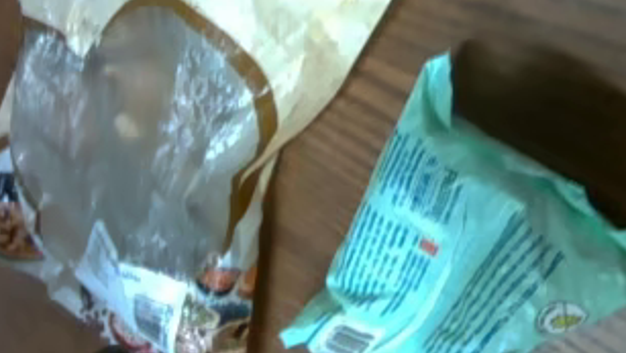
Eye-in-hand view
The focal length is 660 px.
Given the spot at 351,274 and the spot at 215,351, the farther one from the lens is the spot at 215,351.
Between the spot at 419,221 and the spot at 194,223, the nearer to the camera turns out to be the spot at 419,221.
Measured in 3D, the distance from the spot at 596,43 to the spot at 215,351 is 170 mm.
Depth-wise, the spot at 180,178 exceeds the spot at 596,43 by 60 mm.
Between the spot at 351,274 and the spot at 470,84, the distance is 69 mm.
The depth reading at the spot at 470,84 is 184 mm.
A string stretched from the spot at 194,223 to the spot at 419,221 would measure 80 mm.
